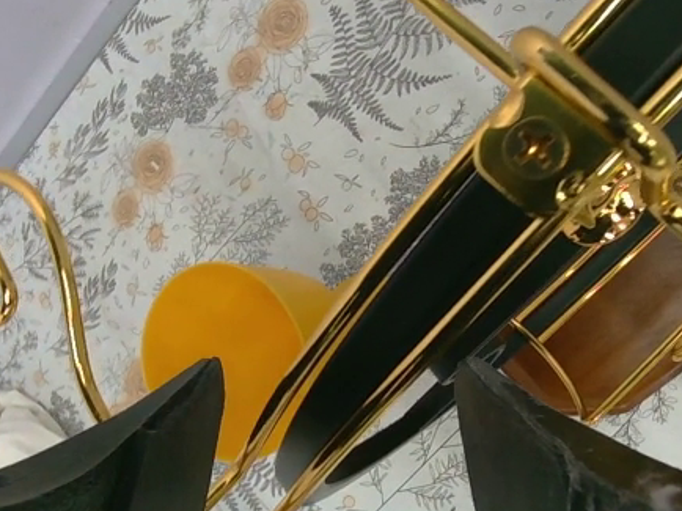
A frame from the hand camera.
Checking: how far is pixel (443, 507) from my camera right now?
Approximately 37.5cm.
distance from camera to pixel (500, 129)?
I'd say 8.3cm.
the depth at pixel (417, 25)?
Pixel (417, 25) sits about 39.5cm away.
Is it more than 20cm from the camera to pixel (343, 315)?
no
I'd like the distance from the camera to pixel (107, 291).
Its depth is about 49.7cm.
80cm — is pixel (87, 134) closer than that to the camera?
yes
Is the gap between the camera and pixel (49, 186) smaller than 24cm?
no
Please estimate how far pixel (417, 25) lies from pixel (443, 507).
My estimate is 30.2cm.
